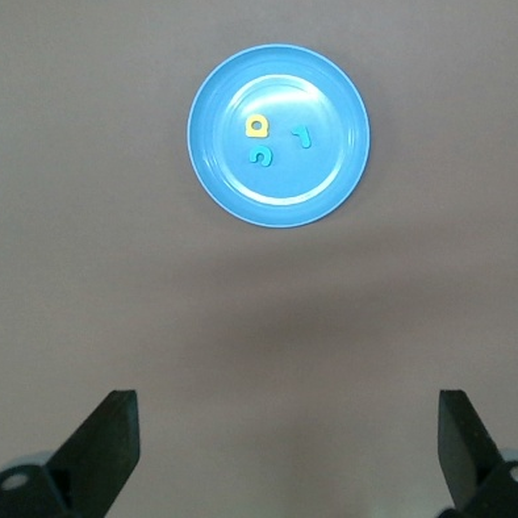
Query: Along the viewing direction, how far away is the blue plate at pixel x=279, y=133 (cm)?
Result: around 56.8 cm
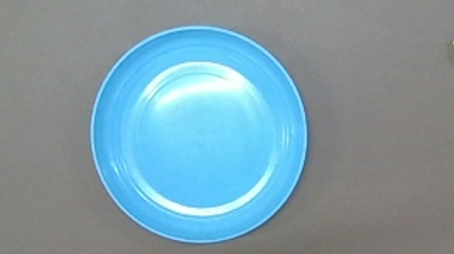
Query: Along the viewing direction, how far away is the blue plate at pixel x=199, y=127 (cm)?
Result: around 56.2 cm
